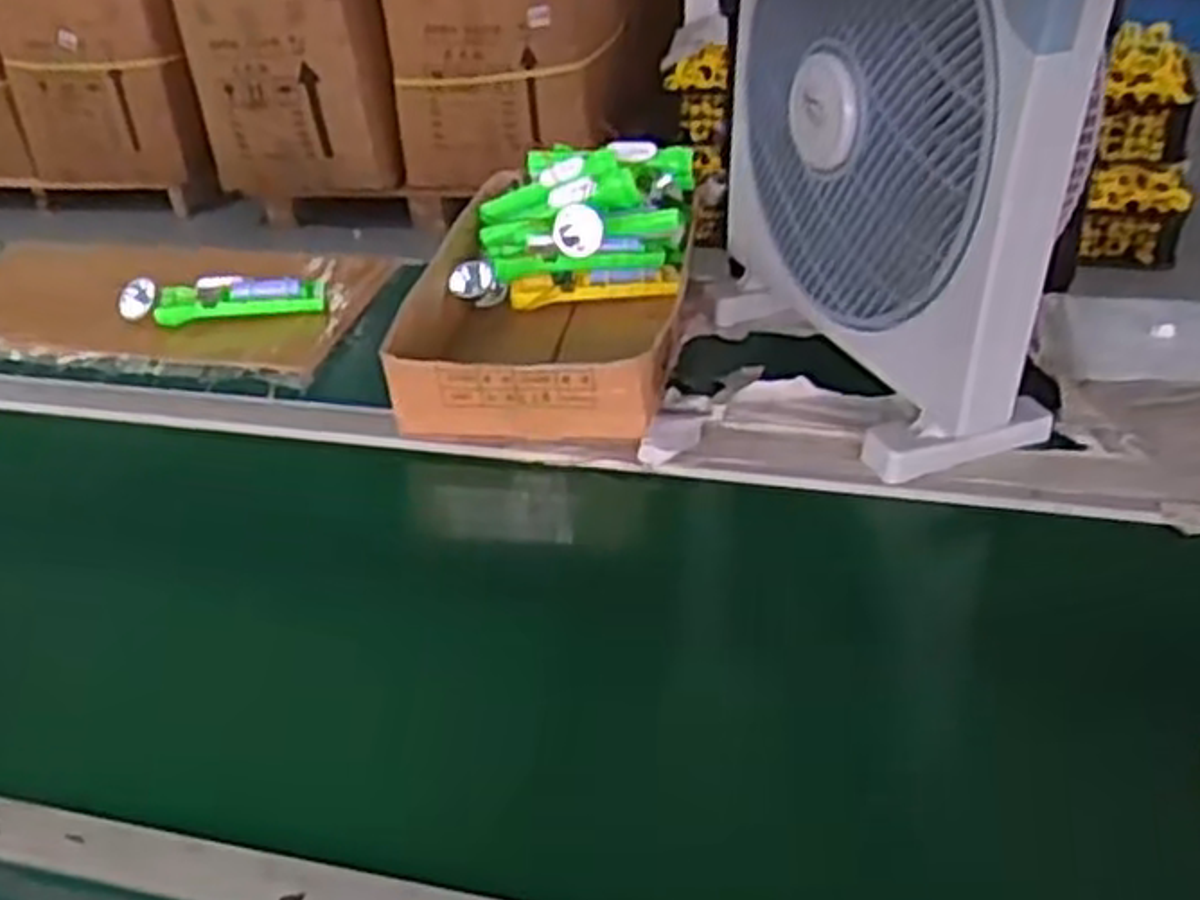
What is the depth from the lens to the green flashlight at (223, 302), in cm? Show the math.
Opposite edges: (117, 305), (328, 298)
Physical span across the view ≈ 21.2 cm
Apparent span = sqrt((328 - 117)^2 + (305 - 298)^2) = 211 px
Focal length ≈ 1160 px
Distance from the camera = focal length * physical span / apparent span = 1160 * 21.2 / 211 = 116.5 cm
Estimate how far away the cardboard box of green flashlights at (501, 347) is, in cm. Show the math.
Opposite edges: (388, 331), (680, 331)
Physical span across the view ≈ 26.5 cm
Apparent span = 680 - 388 = 292 px
Distance from the camera = focal length * physical span / apparent span = 1160 * 26.5 / 292 = 105.3 cm
